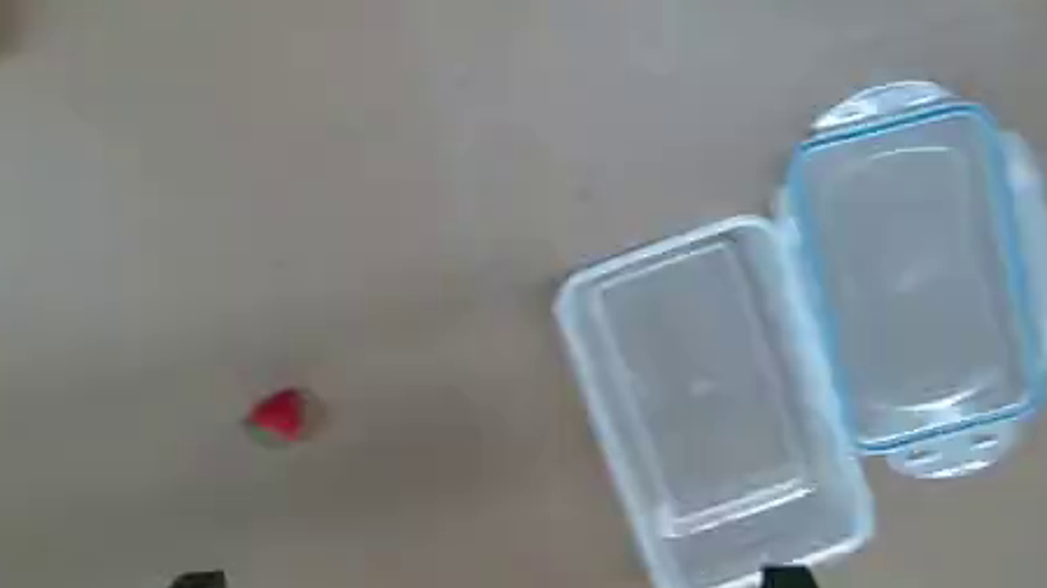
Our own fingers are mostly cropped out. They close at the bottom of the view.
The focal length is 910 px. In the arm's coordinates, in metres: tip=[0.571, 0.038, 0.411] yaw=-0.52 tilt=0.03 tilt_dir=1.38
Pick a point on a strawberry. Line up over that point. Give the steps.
Strawberry: at (280, 418)
Where the gripper would land: (548, 289)
Gap right in the image ≈ -0.165 m
Gap up in the image ≈ -0.076 m
Image right, in the arm's axes = (cos(yaw), sin(yaw)) = (cos(-0.52), sin(-0.52)) = (0.868, -0.497)
Image up, in the arm's axes = (-sin(yaw), cos(yaw)) = (0.497, 0.868)
Move = gap right · image right + gap up · image up = -0.165 · (0.868, -0.497) + (-0.076) · (0.497, 0.868) = (-0.181, 0.016) m
New position = tip + move = (0.571, 0.038) + (-0.181, 0.016) = (0.390, 0.054) m
Distance to move = √((-0.181)² + 0.016²) = 0.182 m
Lined up before the move (within 0.02 m)? 0.182 ≥ 0.02, so no
